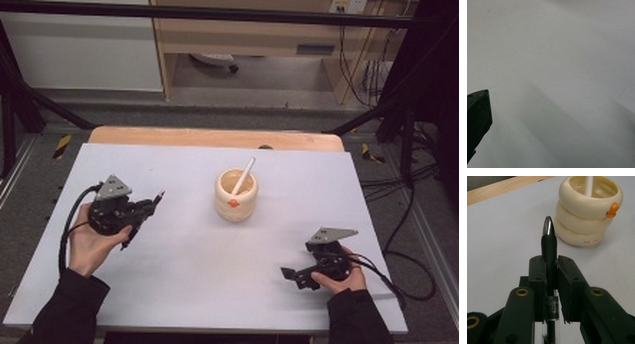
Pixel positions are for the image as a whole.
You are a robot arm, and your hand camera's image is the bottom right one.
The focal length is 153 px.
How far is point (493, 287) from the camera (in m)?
0.236
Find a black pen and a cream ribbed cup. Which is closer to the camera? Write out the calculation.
Black pen: at (548, 240), depth: about 9.2 cm
Cream ribbed cup: at (581, 221), depth: about 24.2 cm
Depths: 9.2 < 24.2
Closer to the camera: black pen
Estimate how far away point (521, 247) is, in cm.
28.6
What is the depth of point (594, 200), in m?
0.217
